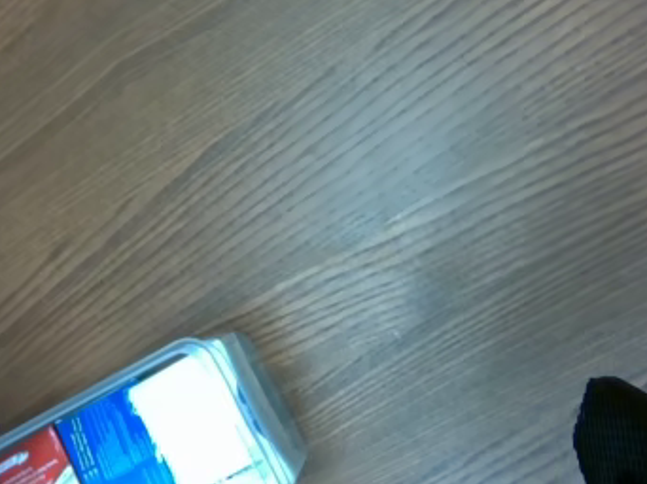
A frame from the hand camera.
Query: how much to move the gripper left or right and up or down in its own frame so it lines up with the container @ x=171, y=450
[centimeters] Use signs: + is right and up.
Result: (-7.6, -28.0)
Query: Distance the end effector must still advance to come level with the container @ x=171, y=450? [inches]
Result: 9.6
